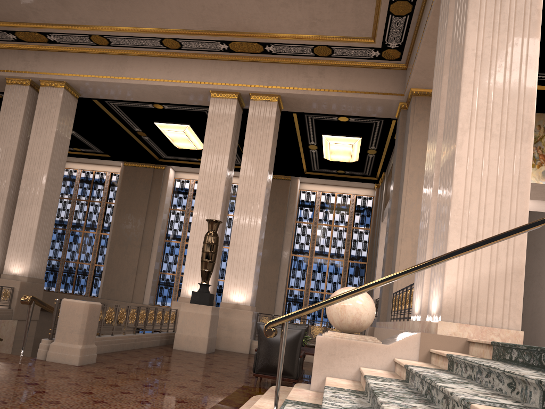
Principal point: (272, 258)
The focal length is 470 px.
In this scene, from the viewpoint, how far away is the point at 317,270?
60.2 feet

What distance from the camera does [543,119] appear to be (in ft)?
35.6

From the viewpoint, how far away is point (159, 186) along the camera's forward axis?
62.4 ft

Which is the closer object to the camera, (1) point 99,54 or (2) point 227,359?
(2) point 227,359

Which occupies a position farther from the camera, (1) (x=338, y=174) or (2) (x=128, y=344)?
(1) (x=338, y=174)

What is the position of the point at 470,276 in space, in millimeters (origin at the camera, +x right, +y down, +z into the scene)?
(1832, 165, 4346)

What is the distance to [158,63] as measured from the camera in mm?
12069

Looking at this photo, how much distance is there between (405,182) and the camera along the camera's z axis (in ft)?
33.8

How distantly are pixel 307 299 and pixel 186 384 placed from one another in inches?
508

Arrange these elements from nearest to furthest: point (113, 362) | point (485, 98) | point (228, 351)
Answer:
1. point (485, 98)
2. point (113, 362)
3. point (228, 351)

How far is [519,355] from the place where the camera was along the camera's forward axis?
10.1 feet

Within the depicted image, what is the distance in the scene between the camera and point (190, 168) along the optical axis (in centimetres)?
1901

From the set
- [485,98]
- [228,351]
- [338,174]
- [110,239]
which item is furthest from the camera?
[110,239]

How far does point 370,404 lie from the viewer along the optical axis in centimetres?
308

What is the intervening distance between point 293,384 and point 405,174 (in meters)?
6.13

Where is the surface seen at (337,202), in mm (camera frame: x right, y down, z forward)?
(2569, -2234, 18629)

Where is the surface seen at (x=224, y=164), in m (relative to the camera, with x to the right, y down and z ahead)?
(-1.18, -2.34, 11.65)

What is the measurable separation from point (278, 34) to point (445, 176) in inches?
295

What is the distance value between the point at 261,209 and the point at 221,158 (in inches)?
65.5

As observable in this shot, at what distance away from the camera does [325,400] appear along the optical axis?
3035 mm

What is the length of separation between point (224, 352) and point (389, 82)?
741 cm

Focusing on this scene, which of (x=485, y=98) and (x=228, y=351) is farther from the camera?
(x=228, y=351)

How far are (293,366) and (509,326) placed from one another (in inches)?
105
